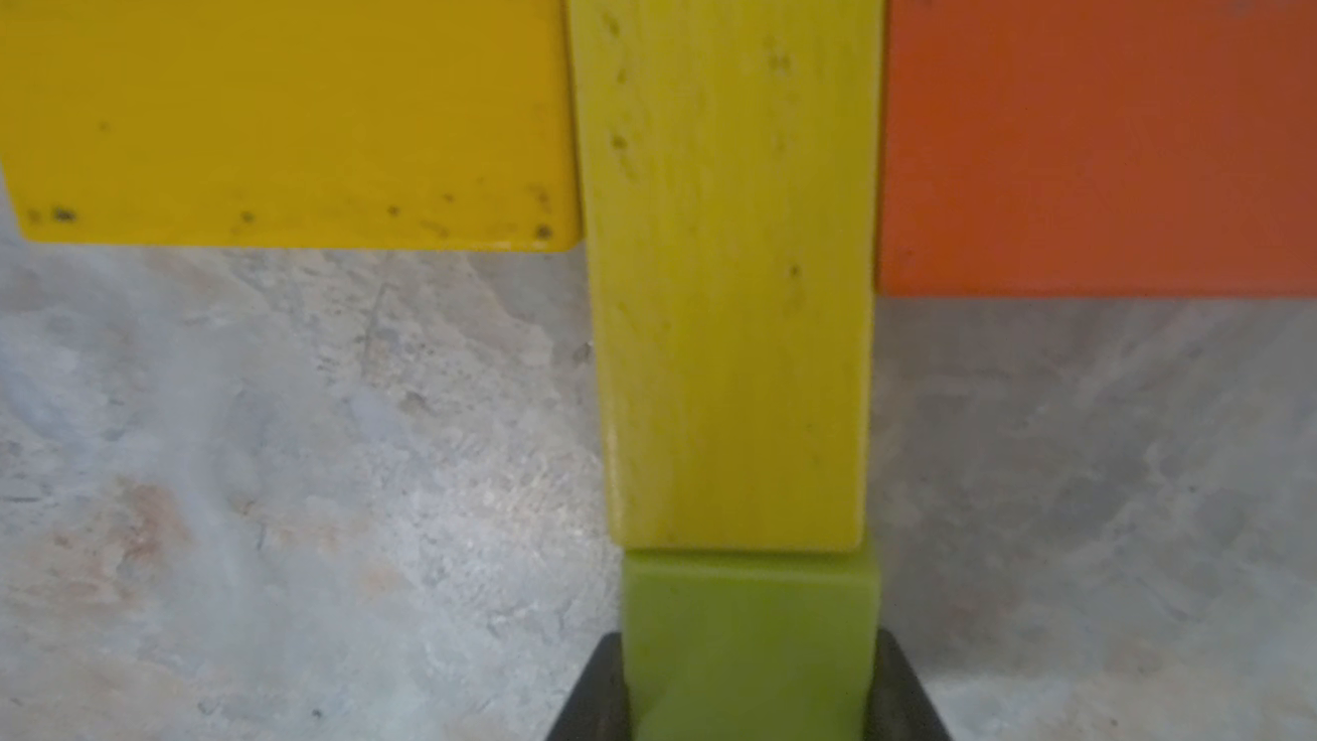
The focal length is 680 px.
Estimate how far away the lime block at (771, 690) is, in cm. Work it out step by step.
Physical span ≈ 2.8 cm
Endpoints: (628, 690), (868, 690)
Apparent span = 868 - 628 = 240 px
Distance from the camera = focal length · physical span / apparent span = 680 · 2.8 / 240 = 7.9 cm
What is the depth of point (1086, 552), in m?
0.09
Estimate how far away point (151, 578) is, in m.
0.10
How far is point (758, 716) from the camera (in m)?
0.08
